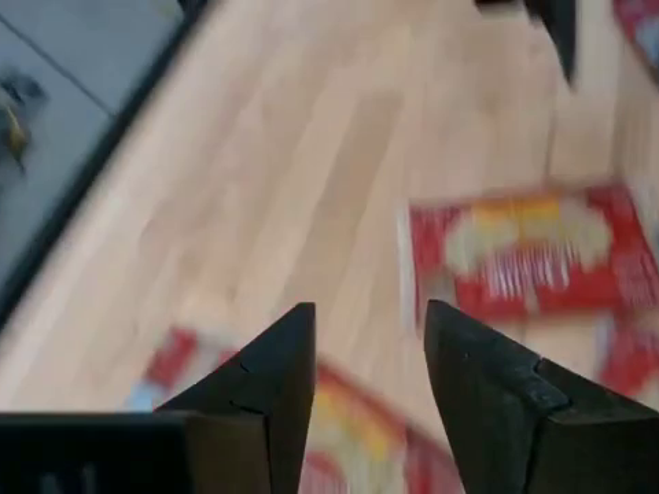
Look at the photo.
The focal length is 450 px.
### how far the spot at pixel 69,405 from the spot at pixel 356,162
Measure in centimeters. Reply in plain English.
The straight-line distance between the spot at pixel 69,405 and the spot at pixel 356,162 is 34.7 cm.

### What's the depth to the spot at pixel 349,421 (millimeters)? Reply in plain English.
Seen from the camera, the spot at pixel 349,421 lies at a depth of 305 mm.

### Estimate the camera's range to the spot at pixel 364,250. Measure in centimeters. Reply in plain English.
The camera sees the spot at pixel 364,250 at a depth of 38.5 cm.

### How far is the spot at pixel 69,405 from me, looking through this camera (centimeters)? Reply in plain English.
The depth of the spot at pixel 69,405 is 39.7 cm.

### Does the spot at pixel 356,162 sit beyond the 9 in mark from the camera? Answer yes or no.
Yes.

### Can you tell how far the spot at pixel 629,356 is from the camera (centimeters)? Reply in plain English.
Along the camera's viewing axis, the spot at pixel 629,356 is 27.2 cm out.

